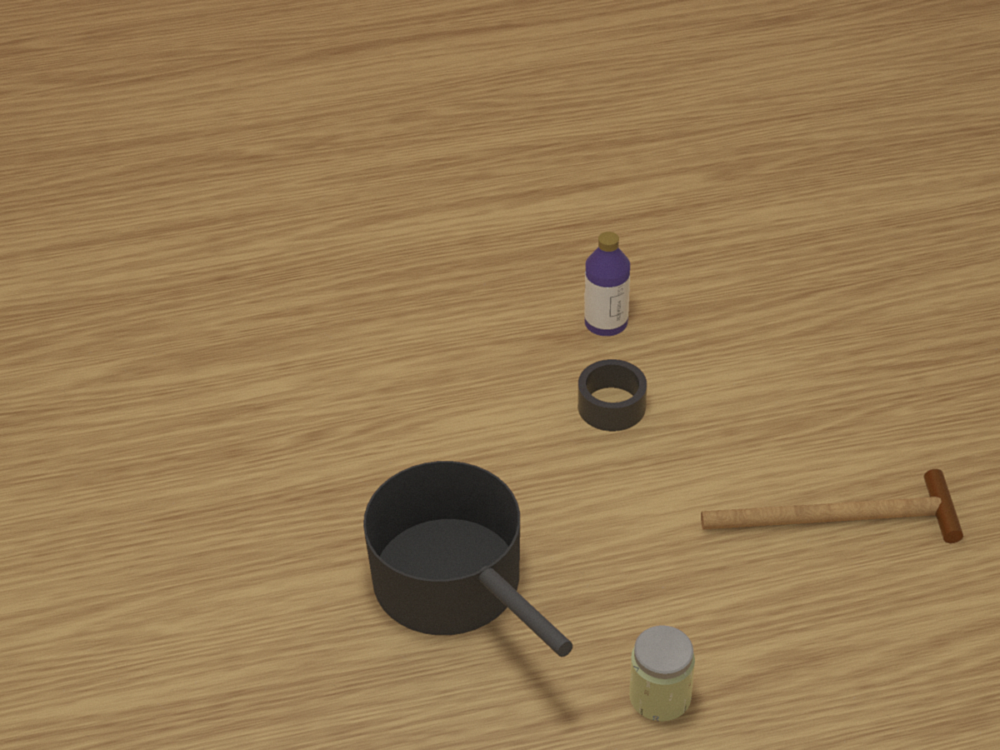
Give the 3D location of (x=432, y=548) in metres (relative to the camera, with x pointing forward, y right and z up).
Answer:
(2.239, -0.089, -0.232)

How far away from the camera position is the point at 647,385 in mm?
2385

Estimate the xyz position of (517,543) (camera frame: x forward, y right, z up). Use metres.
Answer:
(2.123, 0.023, -0.213)

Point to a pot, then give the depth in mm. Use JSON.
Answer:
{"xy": [449, 542], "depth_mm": 2245}

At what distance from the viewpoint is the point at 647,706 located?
6.641ft

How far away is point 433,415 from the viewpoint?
2419 millimetres

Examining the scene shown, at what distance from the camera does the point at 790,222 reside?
2.705 meters

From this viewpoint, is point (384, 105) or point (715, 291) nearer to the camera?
point (715, 291)

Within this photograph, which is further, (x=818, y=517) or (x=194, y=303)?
(x=194, y=303)

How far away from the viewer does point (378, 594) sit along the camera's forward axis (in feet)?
7.092

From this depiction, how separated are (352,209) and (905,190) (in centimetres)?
90.8

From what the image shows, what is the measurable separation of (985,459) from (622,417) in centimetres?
50.7

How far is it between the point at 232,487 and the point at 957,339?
1088mm

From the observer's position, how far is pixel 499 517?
222.3 cm

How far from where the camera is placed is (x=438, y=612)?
2.107 meters

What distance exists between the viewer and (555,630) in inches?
77.65

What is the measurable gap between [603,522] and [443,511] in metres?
0.217

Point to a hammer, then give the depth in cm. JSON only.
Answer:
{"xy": [850, 511], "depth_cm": 224.4}

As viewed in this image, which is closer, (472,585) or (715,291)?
(472,585)
